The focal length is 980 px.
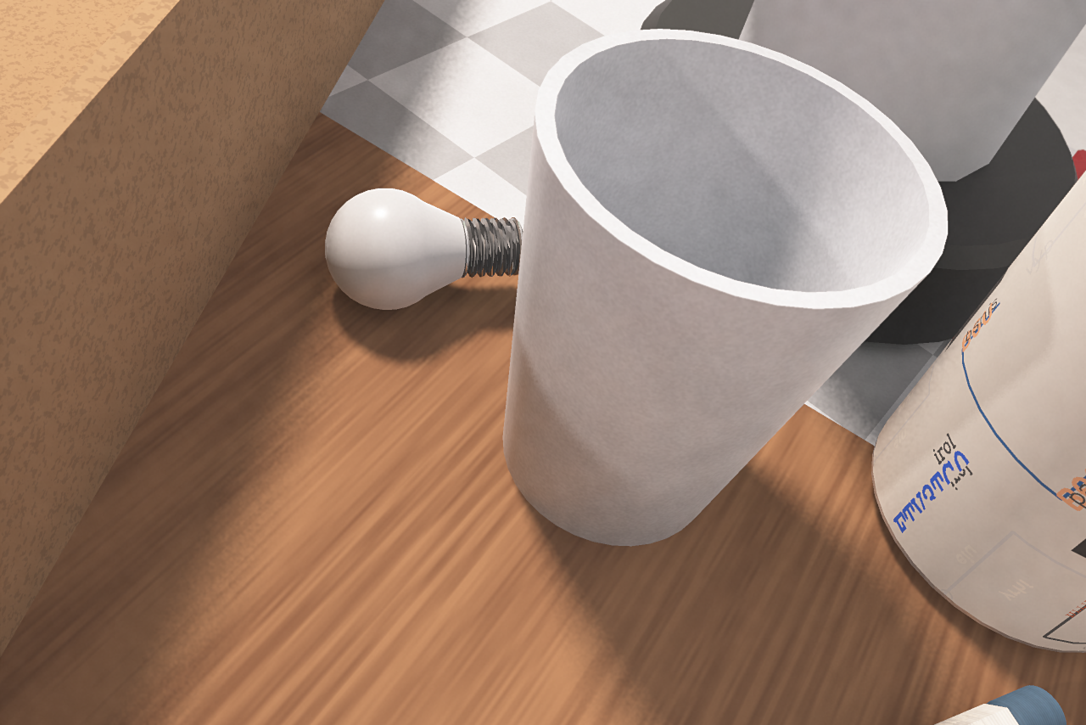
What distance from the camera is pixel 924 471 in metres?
0.198

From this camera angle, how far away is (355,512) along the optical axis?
0.190 meters

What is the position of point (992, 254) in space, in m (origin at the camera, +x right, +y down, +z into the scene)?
(0.107, -0.026, 0.233)

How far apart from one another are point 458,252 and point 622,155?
5.0cm

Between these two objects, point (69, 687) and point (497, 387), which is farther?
point (497, 387)

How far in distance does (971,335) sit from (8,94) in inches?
9.05

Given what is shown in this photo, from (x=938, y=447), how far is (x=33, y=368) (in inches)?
6.39

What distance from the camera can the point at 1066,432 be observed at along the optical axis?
166 millimetres

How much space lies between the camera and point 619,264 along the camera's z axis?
0.443 feet

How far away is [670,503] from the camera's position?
0.182m

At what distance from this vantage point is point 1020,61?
0.722 ft

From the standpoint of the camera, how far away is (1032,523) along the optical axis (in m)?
0.178

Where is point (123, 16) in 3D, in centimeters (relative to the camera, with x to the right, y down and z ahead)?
(-11.7, -9.6, 27.1)

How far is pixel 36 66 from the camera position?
0.250m

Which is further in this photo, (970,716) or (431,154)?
(431,154)

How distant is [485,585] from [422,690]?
0.078 feet

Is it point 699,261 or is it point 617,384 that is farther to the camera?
point 699,261
